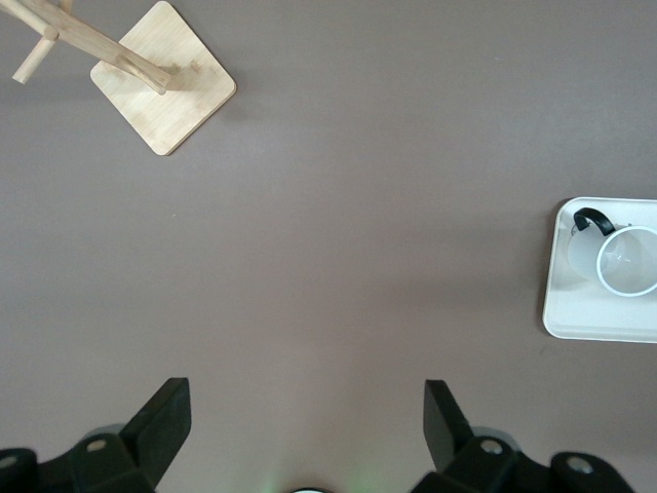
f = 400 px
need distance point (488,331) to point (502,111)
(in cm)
Close to 33.7 cm.

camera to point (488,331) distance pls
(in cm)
63.5 cm, roughly.

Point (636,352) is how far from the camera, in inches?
Depth: 24.8 in.

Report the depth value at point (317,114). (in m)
About 0.591 m from the camera.

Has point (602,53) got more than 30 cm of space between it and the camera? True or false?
True

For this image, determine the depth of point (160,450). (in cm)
It's about 12.7 cm away.

